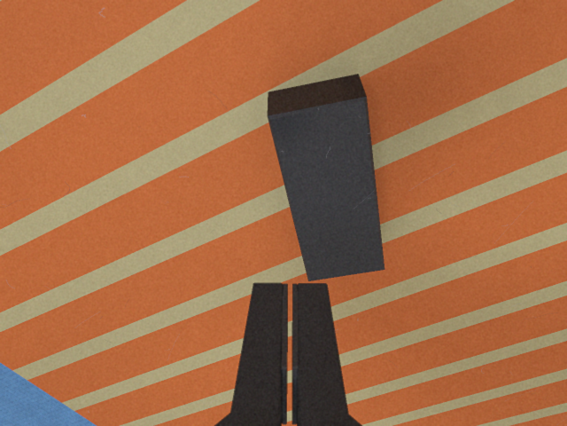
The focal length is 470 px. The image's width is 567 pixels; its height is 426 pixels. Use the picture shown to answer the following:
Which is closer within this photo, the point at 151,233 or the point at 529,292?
the point at 151,233

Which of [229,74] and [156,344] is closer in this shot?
[229,74]

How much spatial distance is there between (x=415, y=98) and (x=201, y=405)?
219mm

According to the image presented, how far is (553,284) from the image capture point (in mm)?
225

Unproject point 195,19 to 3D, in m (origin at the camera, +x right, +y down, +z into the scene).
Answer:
(-0.028, -0.061, 0.149)

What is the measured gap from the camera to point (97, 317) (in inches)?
9.25

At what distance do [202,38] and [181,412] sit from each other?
0.748ft

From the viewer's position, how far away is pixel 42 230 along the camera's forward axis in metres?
0.20

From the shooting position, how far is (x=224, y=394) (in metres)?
0.28

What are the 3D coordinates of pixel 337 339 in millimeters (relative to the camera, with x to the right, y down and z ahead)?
(29, 66, 248)

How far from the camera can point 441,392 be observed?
280mm

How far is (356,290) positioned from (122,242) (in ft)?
0.36

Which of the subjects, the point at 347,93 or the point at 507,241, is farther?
the point at 507,241

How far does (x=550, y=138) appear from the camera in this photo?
0.18m

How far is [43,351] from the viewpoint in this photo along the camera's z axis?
251 millimetres

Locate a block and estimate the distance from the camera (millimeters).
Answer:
[329,175], 161 millimeters

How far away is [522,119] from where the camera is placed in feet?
0.56

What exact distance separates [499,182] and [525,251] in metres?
0.04
